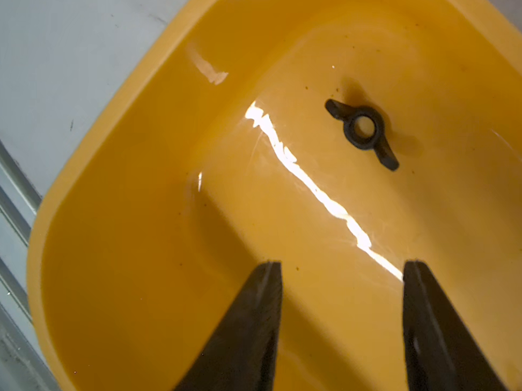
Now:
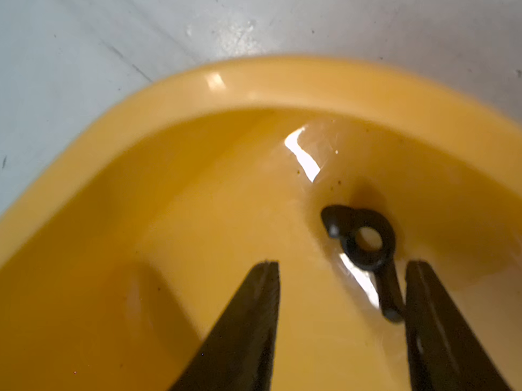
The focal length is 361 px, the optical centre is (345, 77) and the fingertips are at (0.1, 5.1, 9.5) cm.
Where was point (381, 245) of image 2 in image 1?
[374, 129]
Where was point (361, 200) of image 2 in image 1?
[355, 99]
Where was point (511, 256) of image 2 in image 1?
[469, 126]
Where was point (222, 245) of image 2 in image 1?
[252, 157]
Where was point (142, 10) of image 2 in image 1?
out of view
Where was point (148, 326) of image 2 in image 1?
[198, 238]
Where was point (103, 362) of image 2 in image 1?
[167, 262]
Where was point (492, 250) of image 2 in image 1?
[453, 124]
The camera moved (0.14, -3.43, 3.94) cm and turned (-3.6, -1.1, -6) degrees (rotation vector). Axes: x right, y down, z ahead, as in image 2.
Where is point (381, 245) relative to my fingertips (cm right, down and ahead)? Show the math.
Same point in image 1: (374, 129)
Lens distortion: small
Corrected for the turn = (374, 129) rotated by (3.6, 1.1, 6) degrees = (376, 109)
Disparity in y = 109 − 245 = -136 px
Pixels from centre = 109 − 77 = 32 px
Depth = (focal length × move down − pixels from centre × move ahead) / disparity = (361 × (-3.43) − 32 × 3.94) / (-136) = (-1238.23 − 126.08) / (-136) = -1364.31 / (-136) = 10.0 cm
Right of the camera ≈ 1.0 cm
Down from the camera ≈ 4.4 cm
Offset = (right, down, depth) − fingertips = (1.0, 4.4, 10.0) − (0.1, 5.1, 9.5) = (0.9, -0.7, 0.5) cm
Between the fingers? maybe
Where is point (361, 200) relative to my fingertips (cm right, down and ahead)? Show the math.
Same point in image 1: (355, 99)
Lens distortion: small
Corrected for the turn = (355, 99) rotated by (3.6, 1.1, 6) degrees = (361, 78)
Disparity in y = 78 − 200 = -122 px
Pixels from centre = 78 − 77 = 1 px
Depth = (focal length × move down − pixels from centre × move ahead) / disparity = (361 × (-3.43) − 1 × 3.94) / (-122) = (-1238.23 − 3.94) / (-122) = -1242.17 / (-122) = 10.2 cm
Right of the camera ≈ 0.5 cm
Down from the camera ≈ 3.2 cm
Offset = (right, down, depth) − fingertips = (0.5, 3.2, 10.2) − (0.1, 5.1, 9.5) = (0.4, -1.9, 0.7) cm
Between the fingers? maybe
